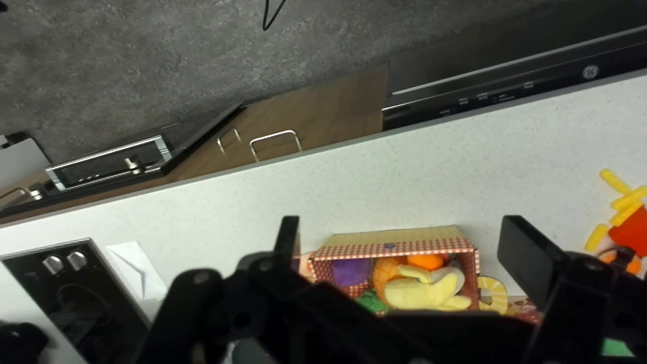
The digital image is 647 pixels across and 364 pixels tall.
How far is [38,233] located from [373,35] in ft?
3.84

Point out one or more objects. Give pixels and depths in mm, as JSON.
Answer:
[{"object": "gingham-lined basket", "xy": [394, 235], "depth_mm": 672}]

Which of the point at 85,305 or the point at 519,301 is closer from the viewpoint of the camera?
the point at 519,301

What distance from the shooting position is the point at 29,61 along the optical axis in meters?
1.71

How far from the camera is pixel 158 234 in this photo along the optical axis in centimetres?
80.0

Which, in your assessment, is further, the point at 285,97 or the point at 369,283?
the point at 285,97

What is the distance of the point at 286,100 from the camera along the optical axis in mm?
1248

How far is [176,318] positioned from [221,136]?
1049mm

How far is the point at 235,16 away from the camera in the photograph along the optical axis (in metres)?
1.42

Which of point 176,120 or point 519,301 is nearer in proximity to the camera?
point 519,301

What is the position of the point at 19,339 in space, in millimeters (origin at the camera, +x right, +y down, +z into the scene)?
(-857, 440, 1041)

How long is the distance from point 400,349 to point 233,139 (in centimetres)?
97.7

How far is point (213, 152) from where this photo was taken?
3.126 feet

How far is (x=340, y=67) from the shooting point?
1425 millimetres

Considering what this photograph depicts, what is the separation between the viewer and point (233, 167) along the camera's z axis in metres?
0.78

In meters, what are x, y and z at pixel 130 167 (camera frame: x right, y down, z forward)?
(-0.518, -0.041, 0.989)

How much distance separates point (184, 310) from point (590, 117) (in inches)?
24.40

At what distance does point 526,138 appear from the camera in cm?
56.9
